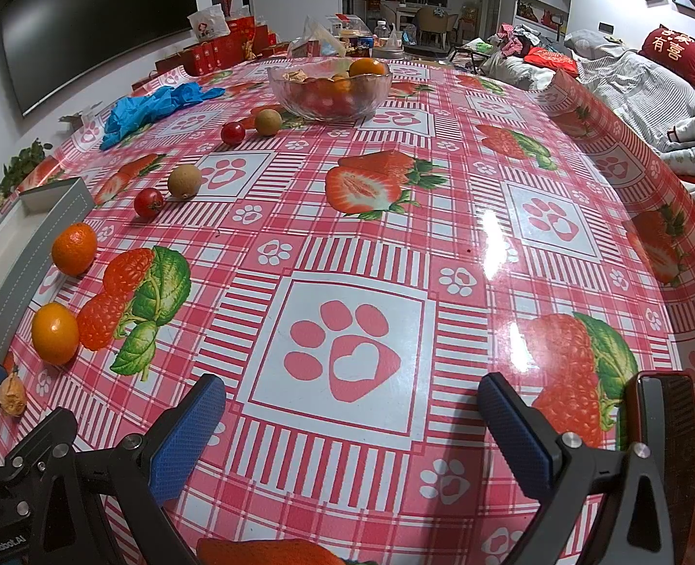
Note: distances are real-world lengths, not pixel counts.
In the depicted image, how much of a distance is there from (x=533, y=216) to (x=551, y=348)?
0.102m

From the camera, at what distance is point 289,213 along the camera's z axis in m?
0.174

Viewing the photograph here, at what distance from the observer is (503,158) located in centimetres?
22.2

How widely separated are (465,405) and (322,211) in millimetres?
130

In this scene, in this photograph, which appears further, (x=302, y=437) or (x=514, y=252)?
(x=514, y=252)

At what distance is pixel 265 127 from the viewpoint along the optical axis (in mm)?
233

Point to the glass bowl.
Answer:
(329, 88)

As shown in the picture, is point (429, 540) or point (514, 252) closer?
point (429, 540)

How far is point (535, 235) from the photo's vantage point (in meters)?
0.163

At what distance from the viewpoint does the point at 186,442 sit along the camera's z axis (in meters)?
0.073

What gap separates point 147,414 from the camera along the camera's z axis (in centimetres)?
10.1

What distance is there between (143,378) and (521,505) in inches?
6.73

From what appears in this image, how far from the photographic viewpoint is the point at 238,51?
1.750 m

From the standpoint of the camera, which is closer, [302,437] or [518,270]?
[302,437]

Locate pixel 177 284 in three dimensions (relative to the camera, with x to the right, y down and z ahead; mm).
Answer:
(-92, 1, 143)

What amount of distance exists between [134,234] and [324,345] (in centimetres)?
16.4

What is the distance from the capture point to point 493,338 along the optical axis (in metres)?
0.121

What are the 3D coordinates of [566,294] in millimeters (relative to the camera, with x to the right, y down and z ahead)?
(123, 5, 135)
